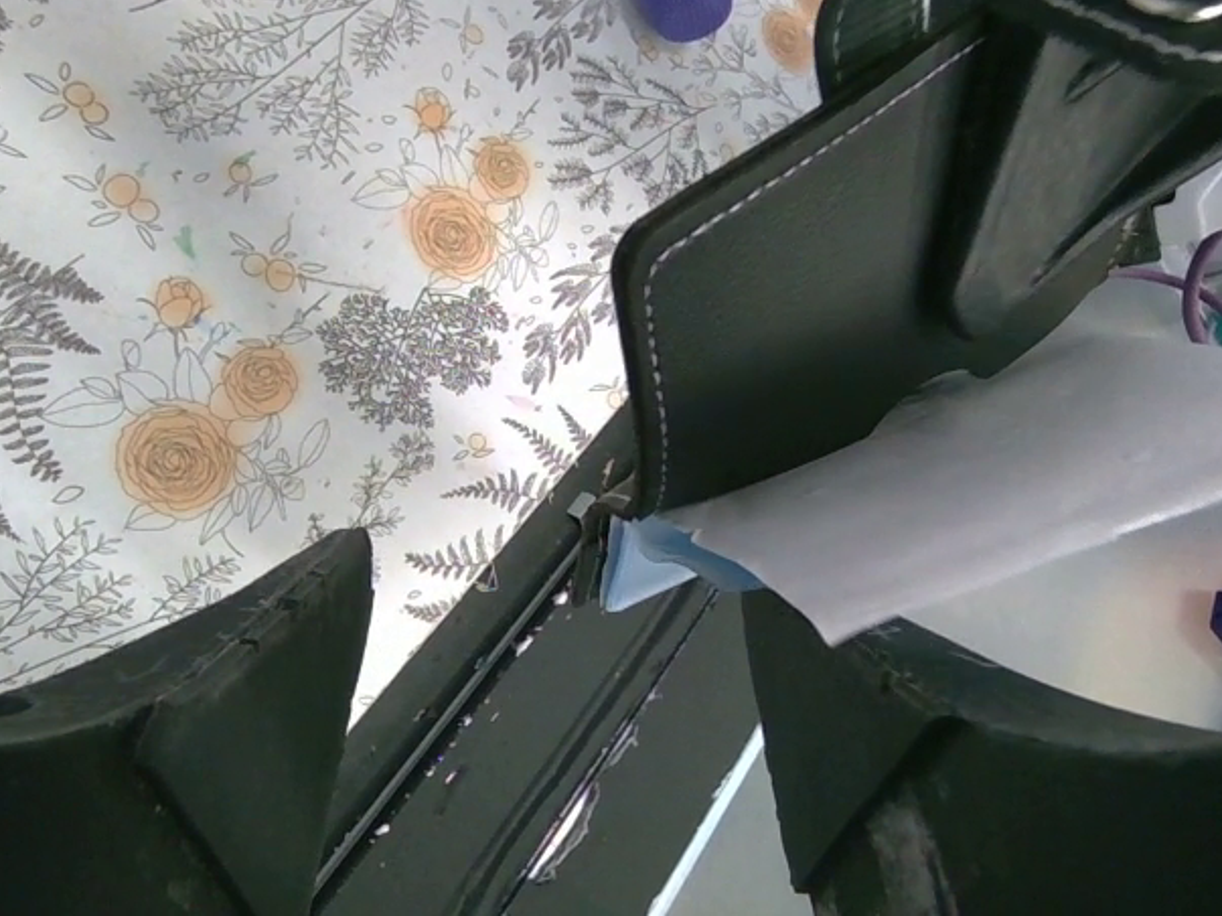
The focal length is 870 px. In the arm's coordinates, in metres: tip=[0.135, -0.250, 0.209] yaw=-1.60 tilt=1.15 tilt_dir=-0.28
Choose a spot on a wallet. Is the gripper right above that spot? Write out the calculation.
Wallet: at (835, 270)
Spot straight below the gripper: (550, 548)
Error right in the picture: about 0.012 m
Error up in the picture: about 0.033 m
Picture right, in the arm's axes = (cos(yaw), sin(yaw)) = (cos(-1.60), sin(-1.60)) = (-0.029, -1.000)
Picture up, in the arm's axes = (-sin(yaw), cos(yaw)) = (1.000, -0.029)
Move = error right * picture right + error up * picture up = 0.012 * (-0.029, -1.000) + 0.033 * (1.000, -0.029) = (0.033, -0.013) m
New position = tip + move = (0.135, -0.250) + (0.033, -0.013) = (0.168, -0.263) m
Distance to move = sqrt(0.033^2 + (-0.013)^2) = 0.035 m
Lined up (within 0.02 m)? 0.035 >= 0.02, so no
